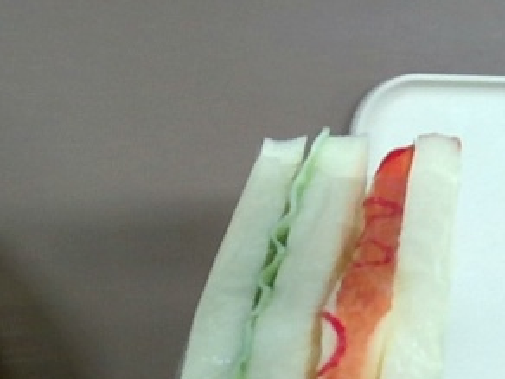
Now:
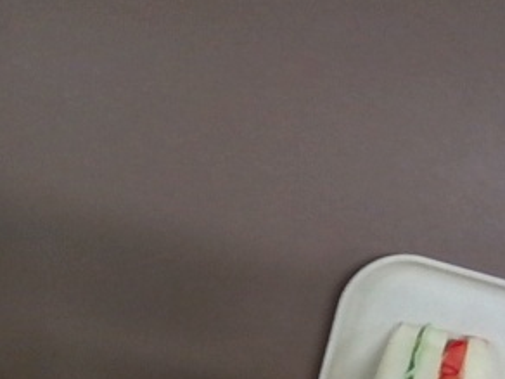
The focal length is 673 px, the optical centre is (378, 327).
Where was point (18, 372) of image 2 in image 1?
[87, 279]
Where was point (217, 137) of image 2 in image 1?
[201, 11]
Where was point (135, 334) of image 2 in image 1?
[179, 218]
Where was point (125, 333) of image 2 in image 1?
[169, 218]
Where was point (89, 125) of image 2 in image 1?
[82, 31]
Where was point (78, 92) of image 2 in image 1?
[63, 2]
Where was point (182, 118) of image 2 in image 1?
[164, 1]
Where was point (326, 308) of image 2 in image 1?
hidden
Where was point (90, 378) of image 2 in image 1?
[150, 267]
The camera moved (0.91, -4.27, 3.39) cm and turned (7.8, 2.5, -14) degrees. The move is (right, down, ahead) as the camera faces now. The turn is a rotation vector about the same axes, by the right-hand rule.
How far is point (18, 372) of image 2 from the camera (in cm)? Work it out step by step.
In image 1: (87, 279)
Lens distortion: small
Without the rotation = (87, 279) rotated by (-7.8, -2.5, 14) degrees = (64, 296)
Shift in y = 296 - 372 = -76 px
Pixels from centre = 296 - 327 = -31 px
Depth = (focal length * move down - pixels from centre * move ahead) / shift = (673 * (-4.27) - (-31) * 3.39) / (-76) = (-2873.71 - (-105.09)) / (-76) = -2768.62 / (-76) = 36.4 cm
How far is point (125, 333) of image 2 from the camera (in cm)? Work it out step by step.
In image 1: (169, 218)
Lens distortion: small
Without the rotation = (169, 218) rotated by (-7.8, -2.5, 14) degrees = (162, 258)
Shift in y = 258 - 333 = -75 px
Pixels from centre = 258 - 327 = -69 px
Depth = (focal length * move down - pixels from centre * move ahead) / shift = (673 * (-4.27) - (-69) * 3.39) / (-75) = (-2873.71 - (-233.91)) / (-75) = -2639.8 / (-75) = 35.2 cm
